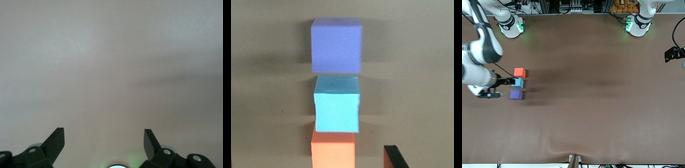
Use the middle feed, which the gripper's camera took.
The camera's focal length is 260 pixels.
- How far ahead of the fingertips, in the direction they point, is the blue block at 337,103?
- about 17.4 centimeters
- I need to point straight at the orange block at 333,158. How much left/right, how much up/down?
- right: 2.5 centimeters and down: 11.0 centimeters
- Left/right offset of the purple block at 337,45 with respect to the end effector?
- right: 2.7 centimeters
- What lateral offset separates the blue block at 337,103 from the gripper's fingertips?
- right: 2.9 centimeters
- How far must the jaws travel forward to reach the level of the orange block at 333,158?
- about 19.2 centimeters
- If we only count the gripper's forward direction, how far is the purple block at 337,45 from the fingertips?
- about 15.4 centimeters
